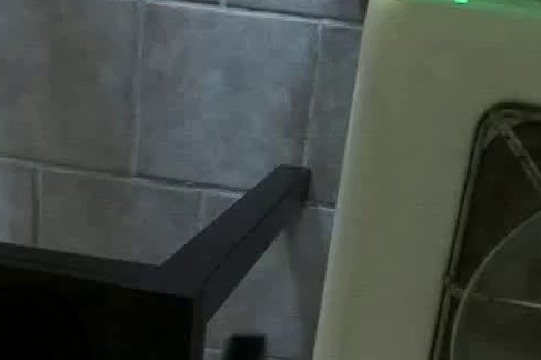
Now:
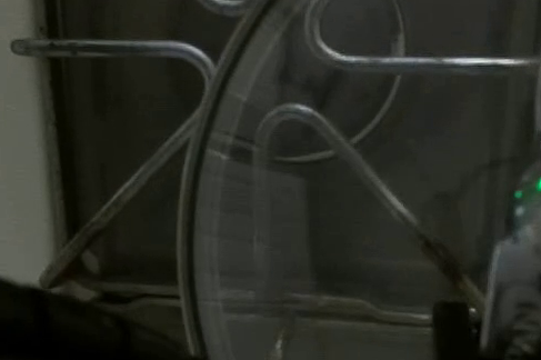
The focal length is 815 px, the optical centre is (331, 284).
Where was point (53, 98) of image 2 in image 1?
[447, 310]
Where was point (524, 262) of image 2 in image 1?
moved
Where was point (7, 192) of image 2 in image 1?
out of view
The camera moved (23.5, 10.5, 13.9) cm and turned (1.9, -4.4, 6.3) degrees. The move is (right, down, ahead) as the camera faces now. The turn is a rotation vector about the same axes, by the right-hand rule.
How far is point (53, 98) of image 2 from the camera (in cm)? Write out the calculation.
Same point in image 1: (447, 310)
Lens distortion: small
With the camera's turn undone = (447, 310) rotated by (-1.9, 4.4, -6.3) degrees = (515, 321)
Parallax in x = 515 - 53 = 462 px
Pixels from centre = 515 - 331 = 184 px
Depth = (focal length * move right - pixels from centre * move ahead) / parallax = (815 * 23.5 - 184 * 13.9) / 462 = (19152.5 - 2557.6) / 462 = 16594.9 / 462 = 35.9 cm
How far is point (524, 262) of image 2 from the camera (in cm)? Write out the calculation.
Same point in image 1: it moved, so can't triangulate
Estimated depth ≈ 14.8 cm
